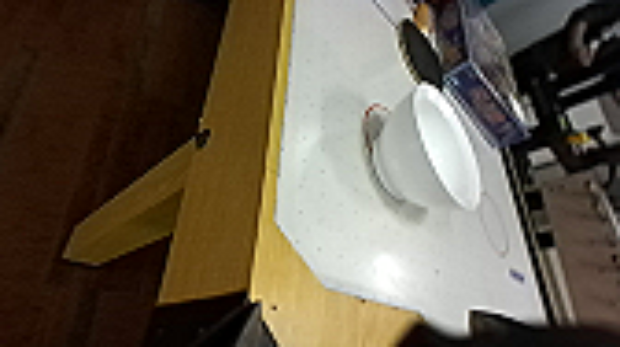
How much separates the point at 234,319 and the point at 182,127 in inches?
43.84

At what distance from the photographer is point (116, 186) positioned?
0.928 meters

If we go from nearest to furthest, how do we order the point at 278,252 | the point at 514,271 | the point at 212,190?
1. the point at 278,252
2. the point at 212,190
3. the point at 514,271

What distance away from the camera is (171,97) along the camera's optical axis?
3.724ft

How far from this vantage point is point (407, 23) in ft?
2.099

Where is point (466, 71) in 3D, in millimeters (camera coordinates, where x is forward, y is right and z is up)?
(692, 325, 210)

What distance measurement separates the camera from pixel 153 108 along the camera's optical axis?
3.539 ft

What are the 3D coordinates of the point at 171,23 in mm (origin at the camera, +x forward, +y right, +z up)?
(1242, -512, 556)

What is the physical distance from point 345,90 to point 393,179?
0.126m

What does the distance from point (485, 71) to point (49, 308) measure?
3.590 feet

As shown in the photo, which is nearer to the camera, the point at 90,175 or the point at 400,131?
the point at 400,131

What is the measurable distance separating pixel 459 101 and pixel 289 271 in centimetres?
65.7

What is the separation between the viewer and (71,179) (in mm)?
861

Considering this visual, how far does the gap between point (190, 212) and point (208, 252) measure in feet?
0.238

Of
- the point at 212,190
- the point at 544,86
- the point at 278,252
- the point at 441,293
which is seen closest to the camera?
the point at 278,252

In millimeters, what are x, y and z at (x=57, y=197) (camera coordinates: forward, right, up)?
(827, -623, -59)

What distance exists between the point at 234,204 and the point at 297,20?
24.0 cm

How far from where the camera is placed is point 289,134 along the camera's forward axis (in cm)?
31.2

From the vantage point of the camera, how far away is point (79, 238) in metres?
0.701

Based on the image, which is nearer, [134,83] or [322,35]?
[322,35]

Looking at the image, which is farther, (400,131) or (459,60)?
(459,60)

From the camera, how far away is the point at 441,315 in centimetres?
39.1

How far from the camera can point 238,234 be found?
24.6 cm
